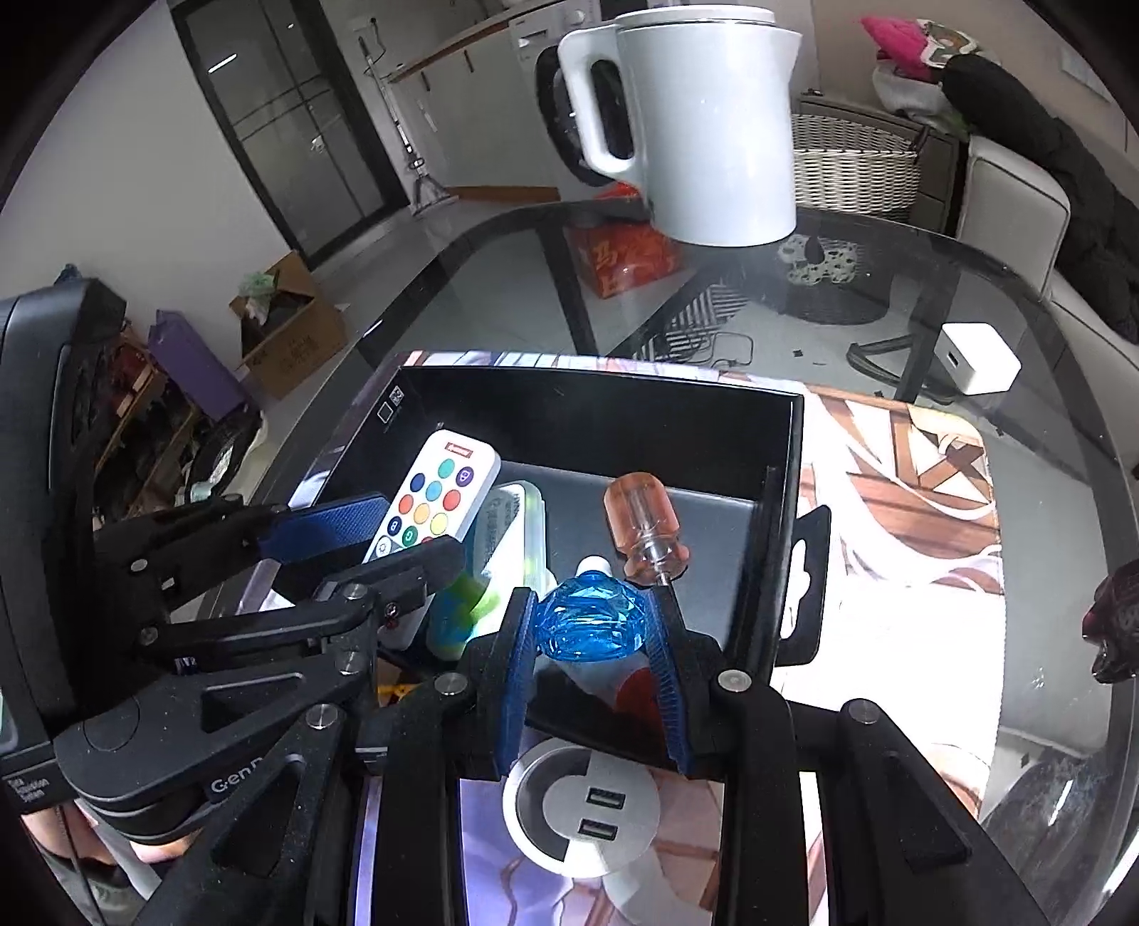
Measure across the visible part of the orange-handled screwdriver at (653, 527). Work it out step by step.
Real size ≈ 2.8 cm
Endpoints: (614, 541), (677, 519)
Size in pixels = √((677 − 614)² + (541 − 519)²) = 67 px
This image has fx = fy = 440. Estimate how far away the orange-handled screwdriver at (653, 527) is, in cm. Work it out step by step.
Distance = focal length × real size / size in pixels = 440 × 2.8 / 67 = 18.4 cm
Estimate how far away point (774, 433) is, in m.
0.152
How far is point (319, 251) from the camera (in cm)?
175.6
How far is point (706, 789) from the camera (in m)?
0.135
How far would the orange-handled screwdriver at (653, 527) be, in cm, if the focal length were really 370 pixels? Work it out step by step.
Distance = focal length × real size / size in pixels = 370 × 2.8 / 67 = 15.5 cm
